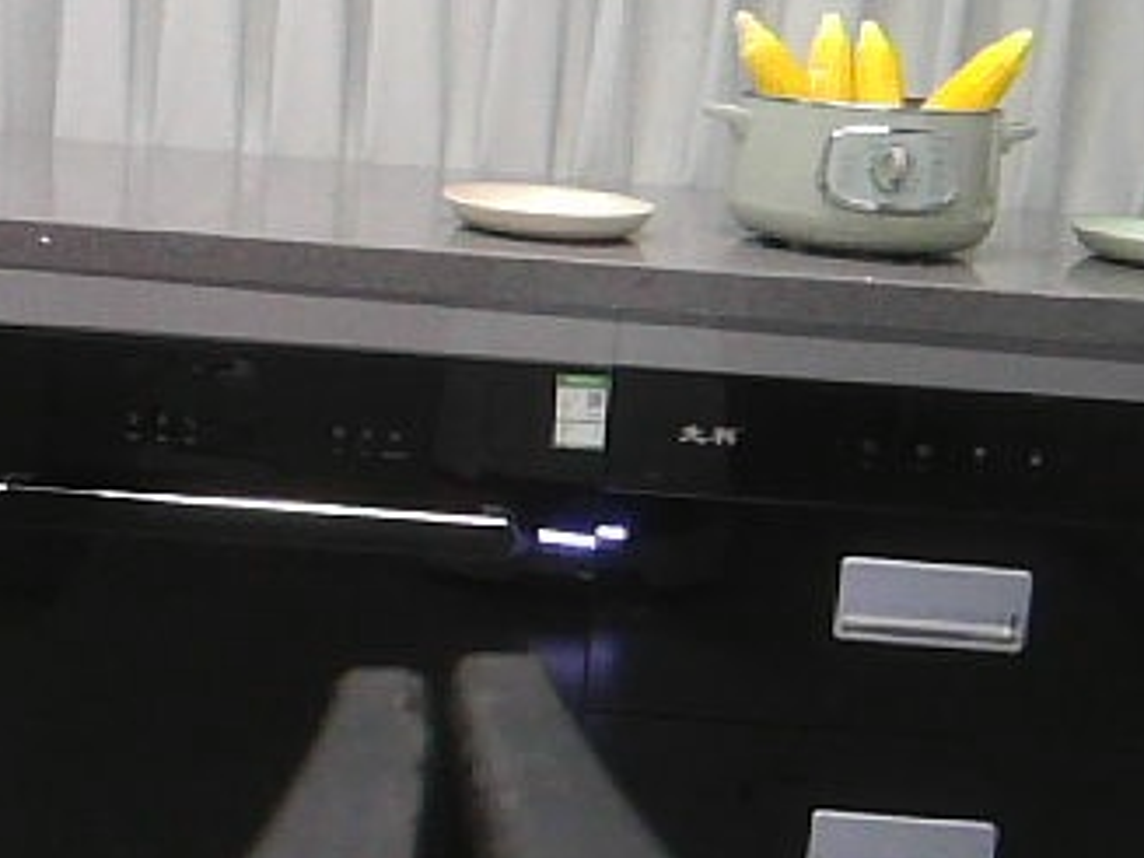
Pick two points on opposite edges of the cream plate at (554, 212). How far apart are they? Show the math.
True size ≈ 16.7 cm
Edge pixels: (451, 204), (643, 220)
Size in the image = sqrt((643 - 451)^2 + (220 - 204)^2) = 193 px
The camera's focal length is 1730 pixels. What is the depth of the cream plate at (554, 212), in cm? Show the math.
Distance from the camera = focal length * true size / size in the image = 1730 * 16.7 / 193 = 149.7 cm
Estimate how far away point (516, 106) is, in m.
1.996
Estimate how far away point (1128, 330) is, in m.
1.411
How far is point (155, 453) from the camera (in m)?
1.443
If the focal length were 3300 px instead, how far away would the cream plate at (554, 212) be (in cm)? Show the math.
Distance from the camera = focal length * true size / size in the image = 3300 * 16.7 / 193 = 285.5 cm
